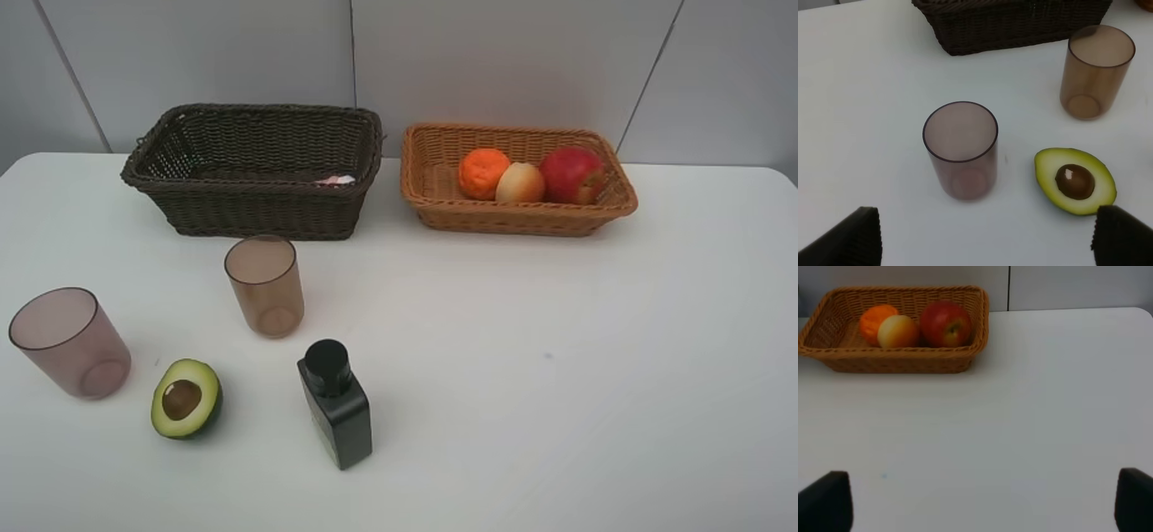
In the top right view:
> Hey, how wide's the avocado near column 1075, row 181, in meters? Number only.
0.076
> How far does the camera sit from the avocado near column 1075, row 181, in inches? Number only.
13.4
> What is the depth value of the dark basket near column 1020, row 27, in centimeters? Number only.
48.9
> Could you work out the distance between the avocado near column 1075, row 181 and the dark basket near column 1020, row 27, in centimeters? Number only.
25.2
